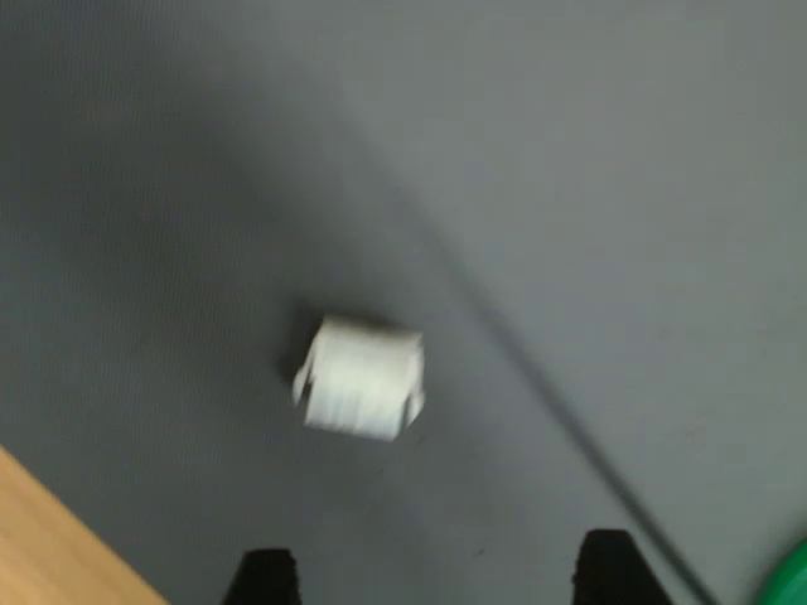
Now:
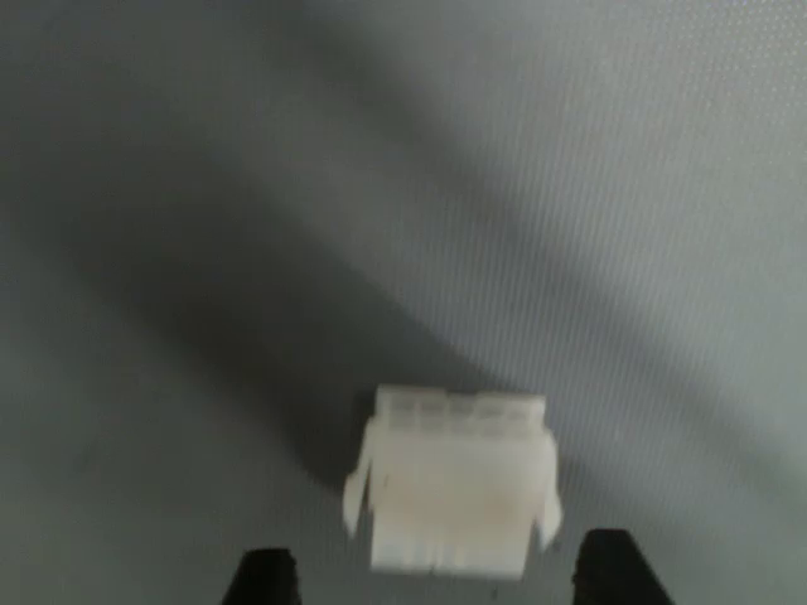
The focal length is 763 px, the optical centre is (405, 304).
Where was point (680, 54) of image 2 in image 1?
[501, 147]
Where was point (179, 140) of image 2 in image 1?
[239, 152]
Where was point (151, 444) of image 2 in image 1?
[180, 336]
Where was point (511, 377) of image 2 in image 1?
[402, 318]
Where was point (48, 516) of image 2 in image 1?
[101, 379]
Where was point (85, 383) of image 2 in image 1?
[150, 289]
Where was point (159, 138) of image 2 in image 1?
[229, 149]
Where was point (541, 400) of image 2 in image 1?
[420, 334]
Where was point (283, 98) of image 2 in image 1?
[298, 138]
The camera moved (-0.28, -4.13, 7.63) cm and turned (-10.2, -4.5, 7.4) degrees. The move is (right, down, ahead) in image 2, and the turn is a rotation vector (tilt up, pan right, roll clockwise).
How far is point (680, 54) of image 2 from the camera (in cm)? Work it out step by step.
Same point in image 1: (501, 147)
Lens distortion: small
Without the rotation = (501, 147) rotated by (10.2, 4.5, -7.4) degrees = (538, -20)
Disparity in x = 538 − 680 = -142 px
Pixels from centre = 538 − 405 = 133 px
Depth = (focal length × move right − pixels from centre × move ahead) / disparity = (763 × (-0.28) − 133 × 7.63) / (-142) = (-213.64 − 1014.79) / (-142) = -1228.43 / (-142) = 8.7 cm
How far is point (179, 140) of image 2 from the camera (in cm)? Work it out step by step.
Same point in image 1: (239, 152)
Lens distortion: small
Without the rotation = (239, 152) rotated by (10.2, 4.5, -7.4) degrees = (266, 28)
Disparity in y = 28 − 140 = -112 px
Pixels from centre = 28 − 304 = -276 px
Depth = (focal length × move down − pixels from centre × move ahead) / disparity = (763 × (-4.13) − (-276) × 7.63) / (-112) = (-3151.19 − (-2105.88)) / (-112) = -1045.31 / (-112) = 9.3 cm
